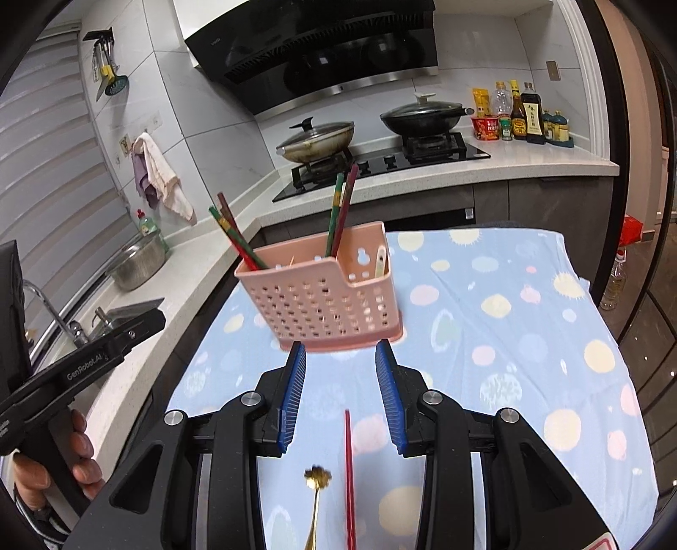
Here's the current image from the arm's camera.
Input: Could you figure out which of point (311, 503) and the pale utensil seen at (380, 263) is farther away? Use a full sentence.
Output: When point (311, 503) and the pale utensil seen at (380, 263) are compared by camera distance, the farther is the pale utensil seen at (380, 263).
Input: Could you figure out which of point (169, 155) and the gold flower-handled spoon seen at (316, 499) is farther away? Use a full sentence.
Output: When point (169, 155) and the gold flower-handled spoon seen at (316, 499) are compared by camera distance, the farther is point (169, 155).
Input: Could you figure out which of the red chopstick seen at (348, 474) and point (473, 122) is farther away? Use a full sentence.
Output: When the red chopstick seen at (348, 474) and point (473, 122) are compared by camera distance, the farther is point (473, 122).
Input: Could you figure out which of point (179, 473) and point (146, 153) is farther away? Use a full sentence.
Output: When point (179, 473) and point (146, 153) are compared by camera distance, the farther is point (146, 153).
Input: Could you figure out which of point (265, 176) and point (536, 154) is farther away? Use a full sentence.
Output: When point (265, 176) and point (536, 154) are compared by camera distance, the farther is point (265, 176).
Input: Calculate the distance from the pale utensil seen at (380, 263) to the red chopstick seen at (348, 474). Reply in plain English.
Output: Straight-line distance, the pale utensil seen at (380, 263) to the red chopstick seen at (348, 474): 9.8 inches.
